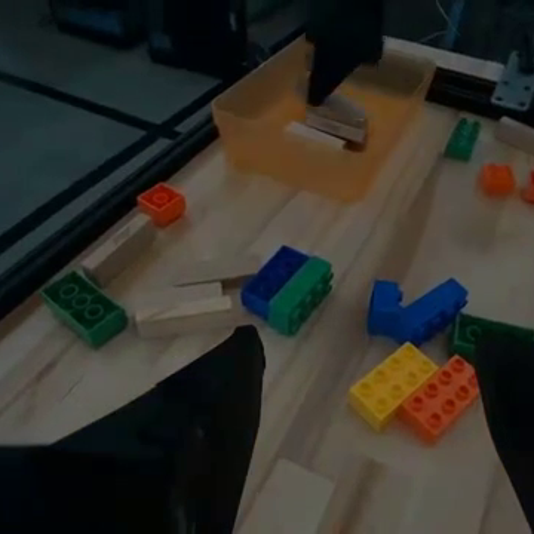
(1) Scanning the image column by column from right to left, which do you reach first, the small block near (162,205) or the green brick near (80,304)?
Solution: The small block
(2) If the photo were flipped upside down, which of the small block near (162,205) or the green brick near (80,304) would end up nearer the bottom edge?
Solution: The small block
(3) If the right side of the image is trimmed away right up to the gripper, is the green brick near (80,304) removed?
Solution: No
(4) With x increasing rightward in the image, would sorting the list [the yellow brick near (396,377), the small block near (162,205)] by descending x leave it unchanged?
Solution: Yes
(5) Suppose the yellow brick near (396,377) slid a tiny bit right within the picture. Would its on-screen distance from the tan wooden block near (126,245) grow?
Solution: Yes
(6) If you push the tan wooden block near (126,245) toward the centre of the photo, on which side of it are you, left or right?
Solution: Left
